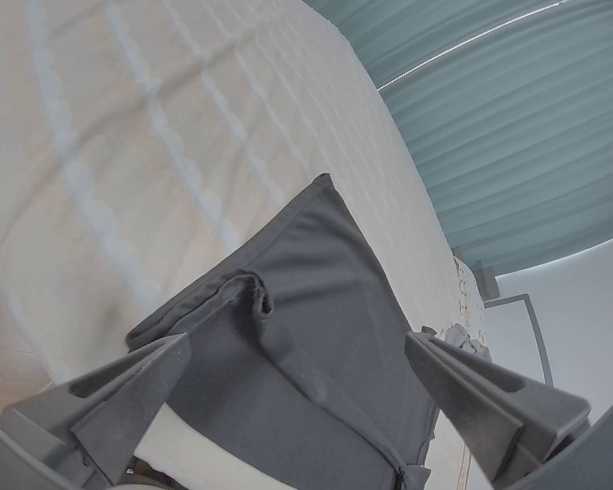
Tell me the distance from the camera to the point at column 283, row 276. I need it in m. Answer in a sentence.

The picture puts the point at column 283, row 276 at a depth of 0.212 metres.

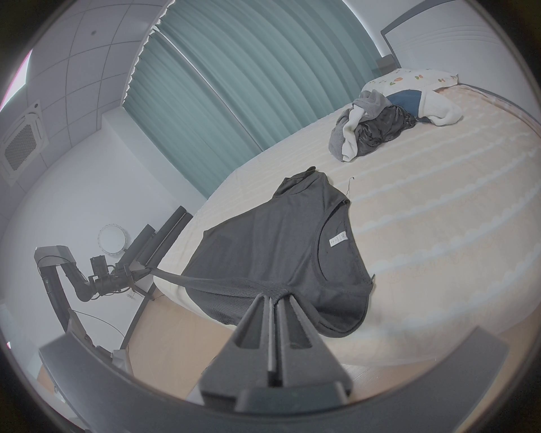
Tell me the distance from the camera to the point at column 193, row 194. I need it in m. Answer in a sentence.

The picture puts the point at column 193, row 194 at a depth of 2.563 metres.

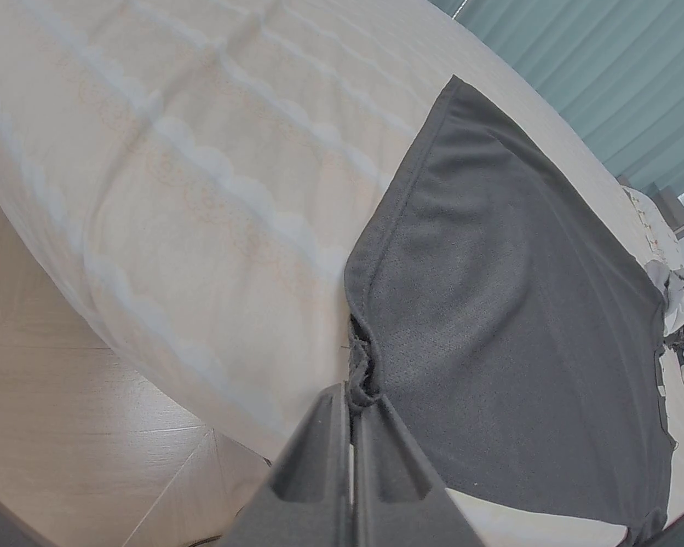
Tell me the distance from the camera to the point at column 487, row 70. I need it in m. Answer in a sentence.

The picture puts the point at column 487, row 70 at a depth of 0.535 metres.

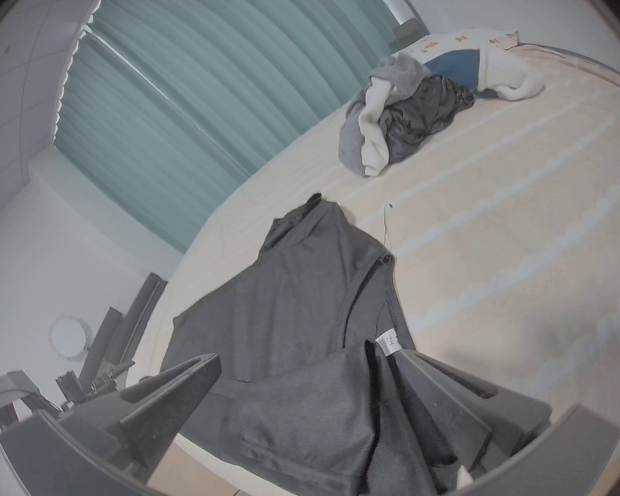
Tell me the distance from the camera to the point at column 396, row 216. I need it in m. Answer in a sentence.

The picture puts the point at column 396, row 216 at a depth of 0.226 metres.

